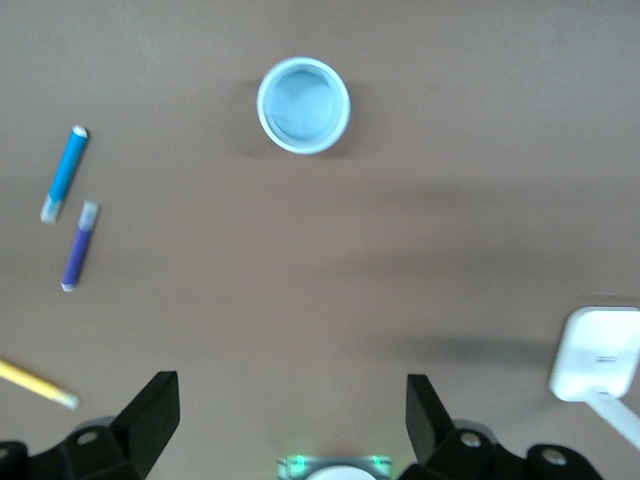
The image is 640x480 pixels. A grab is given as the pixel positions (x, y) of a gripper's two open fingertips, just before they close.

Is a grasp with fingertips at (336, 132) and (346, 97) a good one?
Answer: No

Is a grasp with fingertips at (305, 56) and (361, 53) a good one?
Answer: No

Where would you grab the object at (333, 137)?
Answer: [[320, 126], [337, 146]]

